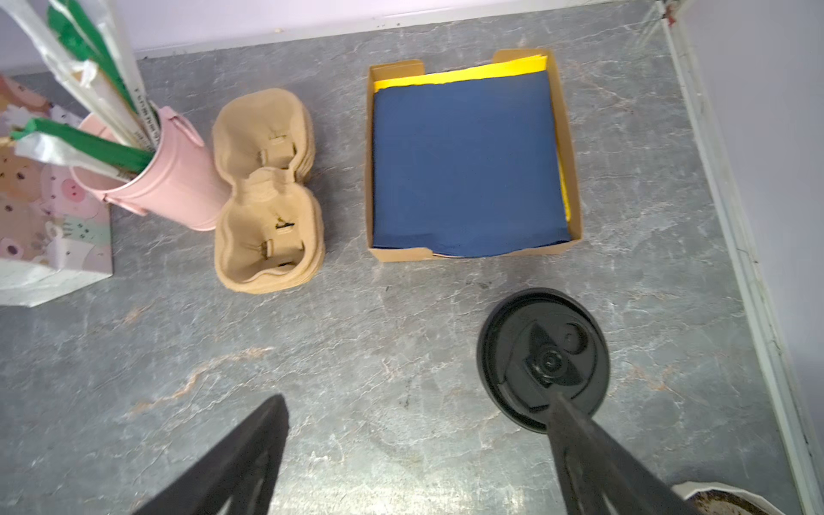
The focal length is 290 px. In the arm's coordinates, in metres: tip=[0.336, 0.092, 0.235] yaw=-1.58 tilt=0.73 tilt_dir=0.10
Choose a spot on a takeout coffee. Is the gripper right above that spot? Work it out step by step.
Takeout coffee: pixel (541, 359)
Going straight down, the gripper lands at: (434, 355)
Error right in the picture: about 0.073 m
Error up in the picture: about 0.007 m
Picture right, in the arm's axes = (cos(yaw), sin(yaw)) = (cos(-1.58), sin(-1.58)) = (-0.009, -1.000)
Picture up, in the arm's axes = (-sin(yaw), cos(yaw)) = (1.000, -0.009)
Move = error right * picture right + error up * picture up = 0.073 * (-0.009, -1.000) + 0.007 * (1.000, -0.009) = (0.006, -0.073) m
Target = tip + move = (0.336, 0.092) + (0.006, -0.073) = (0.342, 0.019) m
Distance to move = sqrt(0.006^2 + (-0.073)^2) = 0.073 m
Lined up (within 0.02 m)? 0.073 >= 0.02, so no
